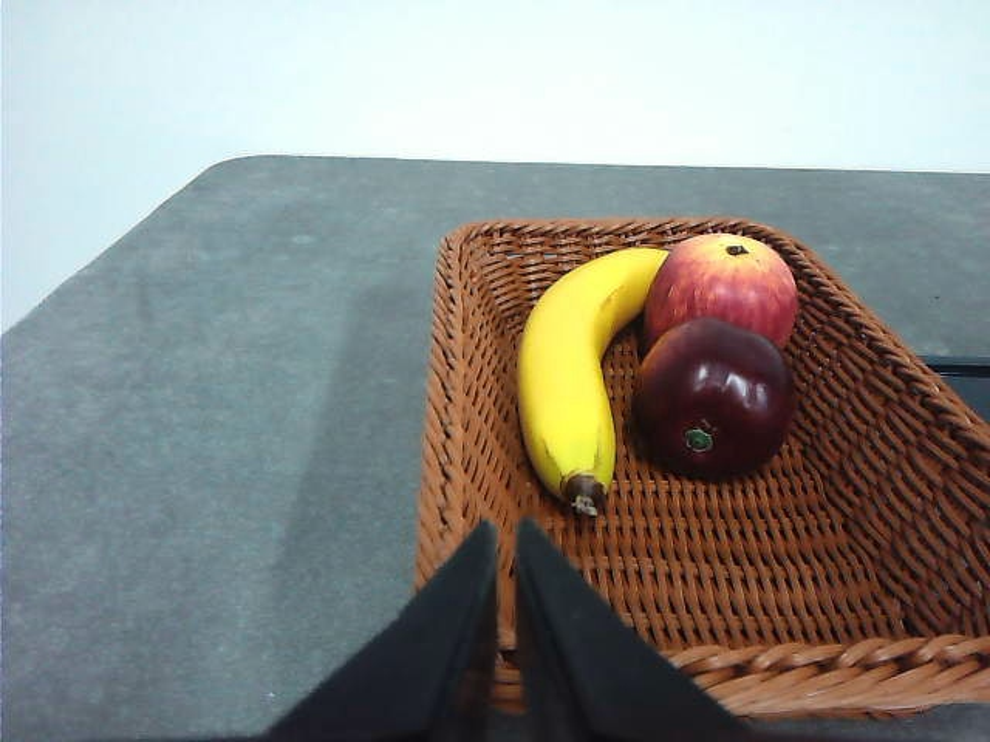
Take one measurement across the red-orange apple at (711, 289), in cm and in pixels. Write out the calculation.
Physical span ≈ 6.6 cm
Opposite edges: (650, 288), (797, 291)
Apparent span = √((797 − 650)² + (291 − 288)²) = 147 px
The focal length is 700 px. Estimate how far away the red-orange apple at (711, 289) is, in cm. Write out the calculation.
Depth = focal length × physical span / apparent span = 700 × 6.6 / 147 = 31.4 cm
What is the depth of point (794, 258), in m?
0.367
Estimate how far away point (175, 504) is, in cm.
28.9
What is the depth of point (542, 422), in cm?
27.0
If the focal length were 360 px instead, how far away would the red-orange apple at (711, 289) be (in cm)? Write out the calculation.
Depth = focal length × physical span / apparent span = 360 × 6.6 / 147 = 16.2 cm
